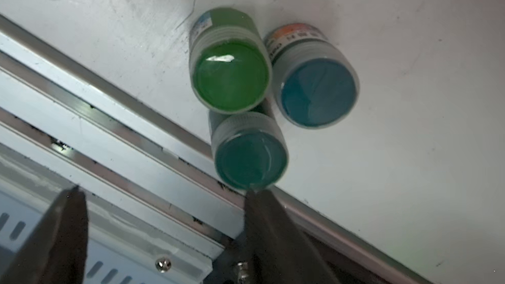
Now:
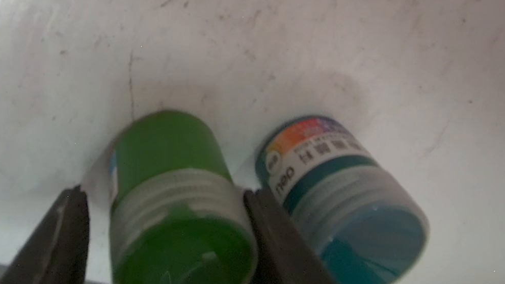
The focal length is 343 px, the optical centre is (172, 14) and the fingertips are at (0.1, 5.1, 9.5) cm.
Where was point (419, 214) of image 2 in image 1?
[353, 74]
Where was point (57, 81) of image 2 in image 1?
out of view
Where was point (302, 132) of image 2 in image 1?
[293, 28]
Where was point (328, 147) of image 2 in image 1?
[306, 34]
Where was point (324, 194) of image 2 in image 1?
[296, 51]
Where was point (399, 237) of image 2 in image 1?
[332, 83]
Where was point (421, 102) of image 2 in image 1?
[398, 29]
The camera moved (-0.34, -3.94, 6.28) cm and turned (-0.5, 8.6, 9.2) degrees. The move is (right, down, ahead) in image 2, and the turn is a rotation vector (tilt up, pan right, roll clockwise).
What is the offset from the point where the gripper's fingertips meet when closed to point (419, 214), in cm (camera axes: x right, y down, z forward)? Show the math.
Same point in image 1: (353, 74)
Lens distortion: small
With the camera's turn undone = (353, 74) rotated by (0.5, -8.6, -9.2) degrees = (298, 43)
Parallax in y = 43 - 214 = -171 px
Pixels from centre = 43 - 14 = 29 px
Depth = (focal length × move down - pixels from centre × move ahead) / parallax = (343 × (-3.94) - 29 × 6.28) / (-171) = (-1351.42 - 182.12) / (-171) = -1533.54 / (-171) = 9.0 cm
Right of the camera ≈ 6.5 cm
Down from the camera ≈ 4.9 cm
From the fingertips = (right, down, depth) - fingertips = (6.5, 4.9, 9.0) - (0.1, 5.1, 9.5) = (6.4, -0.2, -0.5) cm
Between the fingers? no
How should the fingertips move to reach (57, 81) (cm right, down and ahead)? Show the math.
Same point in image 1: out of view, so can't triangulate
Depth ≈ 9.3 cm
Right of the camera = (x - centre x) × depth / focal length = (57 - 172) × 9.3 / 343 = -3.1 cm
Down from the camera = (y - centre y) × depth / focal length = (81 - 14) × 9.3 / 343 = 1.8 cm
From the fingertips = (right, down, depth) - fingertips = (-3.1, 1.8, 9.3) - (0.1, 5.1, 9.5) = (-3.2, -3.3, -0.2) cm
Between the fingers? no
